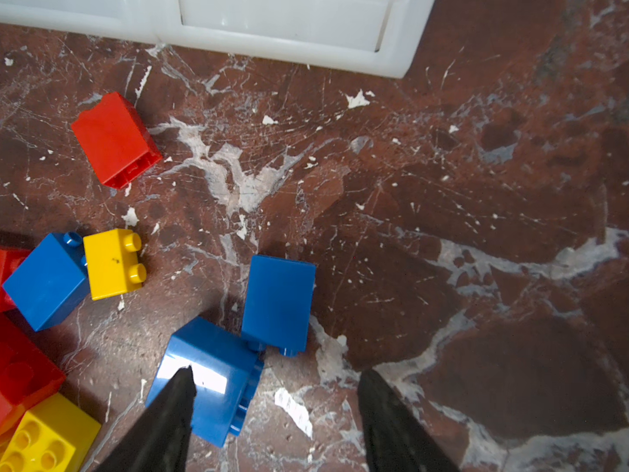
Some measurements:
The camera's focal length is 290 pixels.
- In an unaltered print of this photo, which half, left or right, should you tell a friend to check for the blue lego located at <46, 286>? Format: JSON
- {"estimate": "left"}
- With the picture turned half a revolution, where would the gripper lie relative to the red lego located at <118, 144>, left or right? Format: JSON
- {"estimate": "left"}
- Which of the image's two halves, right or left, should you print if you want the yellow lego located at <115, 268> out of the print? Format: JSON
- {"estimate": "right"}
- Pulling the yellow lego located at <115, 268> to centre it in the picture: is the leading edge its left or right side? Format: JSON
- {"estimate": "right"}
